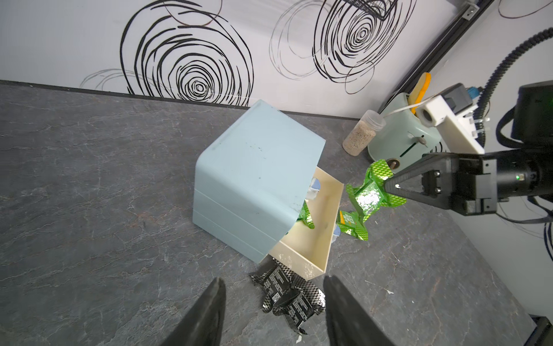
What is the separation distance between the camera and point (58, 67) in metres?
0.40

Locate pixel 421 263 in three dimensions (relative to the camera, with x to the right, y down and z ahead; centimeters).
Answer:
(35.7, 20.0, 46.8)

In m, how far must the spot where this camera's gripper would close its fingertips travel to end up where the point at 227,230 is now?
0.21

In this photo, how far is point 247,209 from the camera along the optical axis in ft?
0.76

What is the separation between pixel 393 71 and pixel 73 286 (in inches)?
39.75

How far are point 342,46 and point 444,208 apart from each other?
534 millimetres

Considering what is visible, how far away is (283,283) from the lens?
31.5 centimetres

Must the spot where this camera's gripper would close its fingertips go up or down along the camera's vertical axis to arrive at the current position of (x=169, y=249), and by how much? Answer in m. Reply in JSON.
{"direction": "down", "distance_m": 0.059}

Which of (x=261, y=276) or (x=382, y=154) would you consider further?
(x=382, y=154)

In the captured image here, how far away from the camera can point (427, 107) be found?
0.821 ft

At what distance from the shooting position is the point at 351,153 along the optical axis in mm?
623

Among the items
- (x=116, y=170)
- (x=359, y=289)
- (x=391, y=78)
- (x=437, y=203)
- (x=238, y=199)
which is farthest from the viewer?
(x=391, y=78)

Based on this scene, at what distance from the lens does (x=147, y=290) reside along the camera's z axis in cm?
26.7

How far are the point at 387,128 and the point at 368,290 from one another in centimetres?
41.8

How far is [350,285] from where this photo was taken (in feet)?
1.22

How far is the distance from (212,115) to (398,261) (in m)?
0.56

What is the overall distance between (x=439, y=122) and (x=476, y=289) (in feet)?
1.63

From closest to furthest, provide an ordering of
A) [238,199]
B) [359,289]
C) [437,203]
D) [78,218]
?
[238,199], [437,203], [78,218], [359,289]

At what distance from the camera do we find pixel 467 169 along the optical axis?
0.24m

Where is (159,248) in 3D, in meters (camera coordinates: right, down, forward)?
(-0.179, 0.107, 0.300)

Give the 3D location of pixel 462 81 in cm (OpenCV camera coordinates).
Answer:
(61.7, -28.7, 63.3)

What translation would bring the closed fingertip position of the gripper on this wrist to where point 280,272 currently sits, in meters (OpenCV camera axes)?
(0.010, 0.103, 0.229)

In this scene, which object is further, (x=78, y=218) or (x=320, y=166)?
(x=320, y=166)

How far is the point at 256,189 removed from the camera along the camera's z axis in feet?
0.72

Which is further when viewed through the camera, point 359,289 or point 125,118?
point 125,118

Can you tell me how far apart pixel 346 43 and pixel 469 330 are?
735mm

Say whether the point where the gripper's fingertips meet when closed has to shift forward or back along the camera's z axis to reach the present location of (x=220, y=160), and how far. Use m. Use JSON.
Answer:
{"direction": "forward", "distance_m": 0.128}
